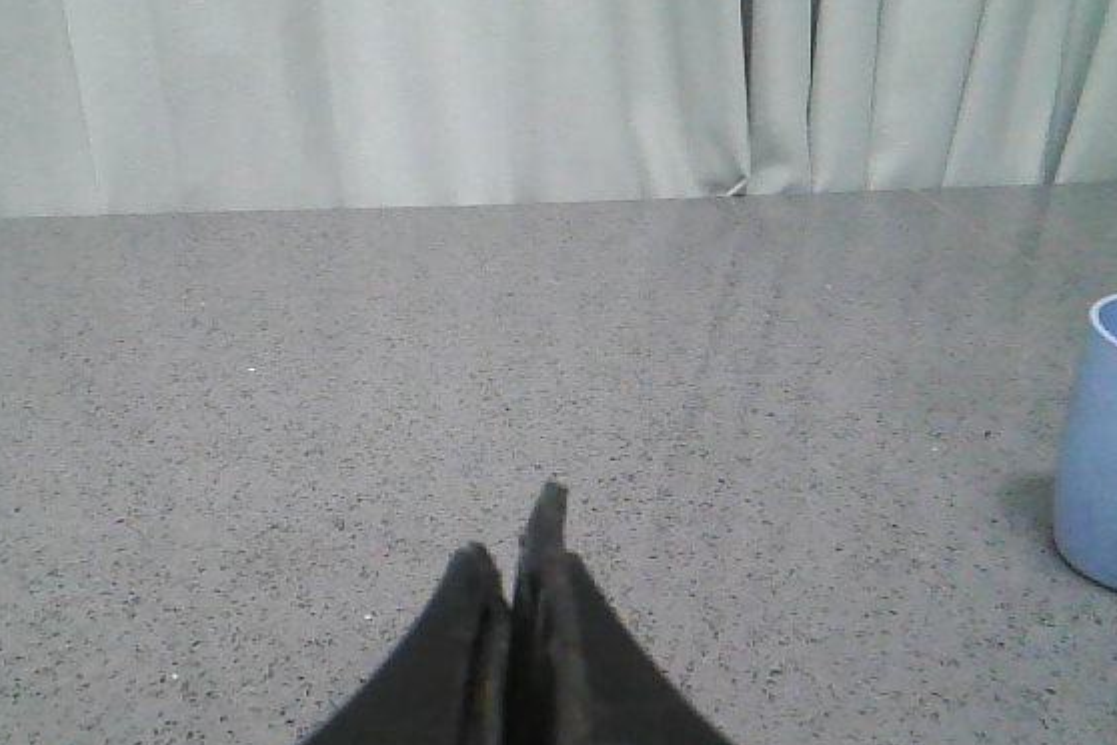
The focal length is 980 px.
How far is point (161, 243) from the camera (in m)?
0.731
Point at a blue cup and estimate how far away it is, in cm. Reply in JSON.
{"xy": [1113, 445], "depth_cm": 37.3}
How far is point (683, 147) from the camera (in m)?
0.820
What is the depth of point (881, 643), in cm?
37.3
